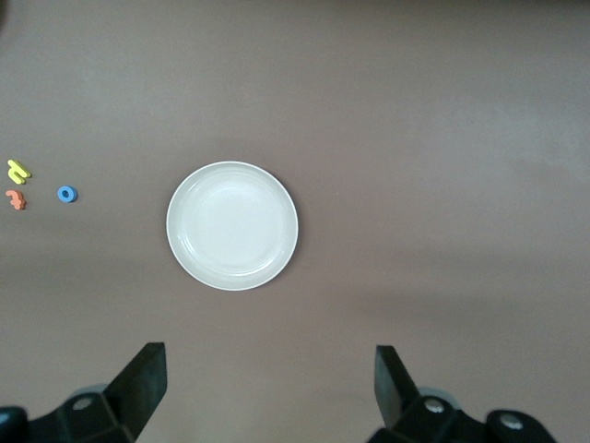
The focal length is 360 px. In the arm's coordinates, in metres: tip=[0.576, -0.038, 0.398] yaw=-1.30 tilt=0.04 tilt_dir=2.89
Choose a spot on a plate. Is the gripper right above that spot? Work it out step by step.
Plate: pixel (232, 228)
Spot straight below the gripper: (292, 225)
Error right in the image ≈ -0.093 m
Error up in the image ≈ -0.006 m
Image right, in the arm's axes = (cos(yaw), sin(yaw)) = (cos(-1.30), sin(-1.30)) = (0.267, -0.964)
Image up, in the arm's axes = (-sin(yaw), cos(yaw)) = (0.964, 0.267)
Move = error right × image right + error up × image up = -0.093 × (0.267, -0.964) + (-0.006) × (0.964, 0.267) = (-0.031, 0.088) m
New position = tip + move = (0.576, -0.038) + (-0.031, 0.088) = (0.545, 0.050) m
Length of the move = √((-0.031)² + 0.088²) = 0.093 m
Lined up (within 0.02 m)? 0.093 ≥ 0.02, so no
